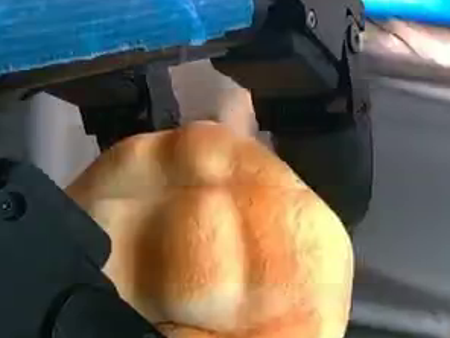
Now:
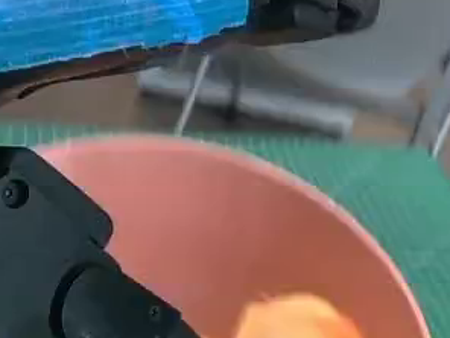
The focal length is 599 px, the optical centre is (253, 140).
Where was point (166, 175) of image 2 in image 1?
out of view
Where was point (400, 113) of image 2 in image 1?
out of view
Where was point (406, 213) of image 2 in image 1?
out of view
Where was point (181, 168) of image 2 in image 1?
out of view
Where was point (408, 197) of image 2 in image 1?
out of view
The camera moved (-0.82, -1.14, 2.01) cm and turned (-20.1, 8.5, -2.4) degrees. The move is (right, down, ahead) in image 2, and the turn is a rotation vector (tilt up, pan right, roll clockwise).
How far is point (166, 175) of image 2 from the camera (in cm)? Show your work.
In image 1: out of view, so can't triangulate
Estimated depth ~ 29.8 cm
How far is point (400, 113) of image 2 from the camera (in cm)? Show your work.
In image 1: out of view, so can't triangulate
Estimated depth ~ 128.3 cm
